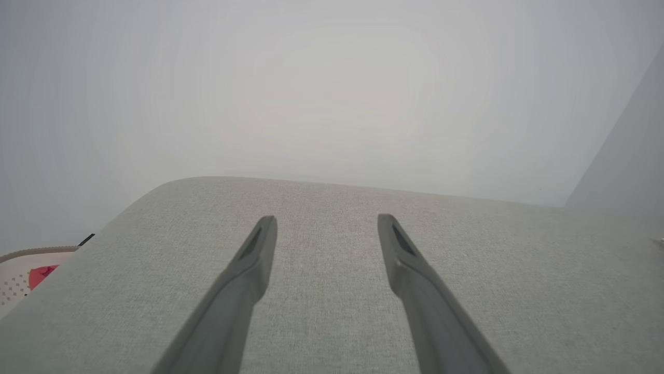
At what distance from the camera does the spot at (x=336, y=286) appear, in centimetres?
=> 23 cm
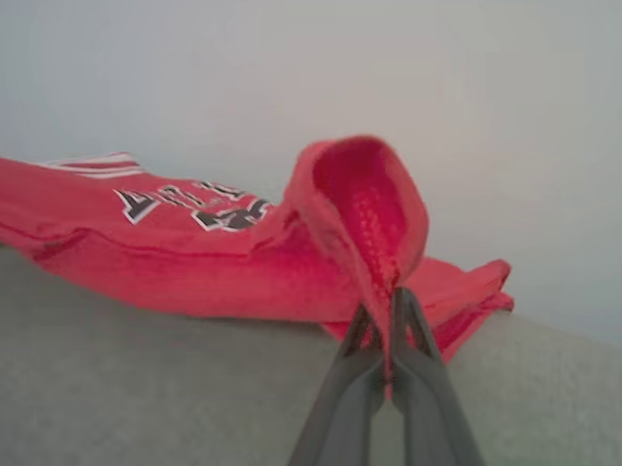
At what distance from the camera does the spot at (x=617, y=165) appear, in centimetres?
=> 27 cm
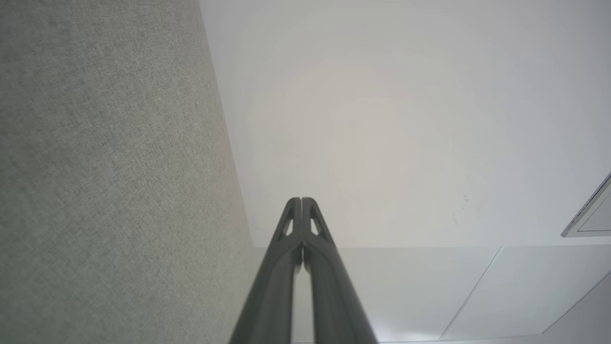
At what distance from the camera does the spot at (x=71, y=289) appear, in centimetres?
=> 13 cm
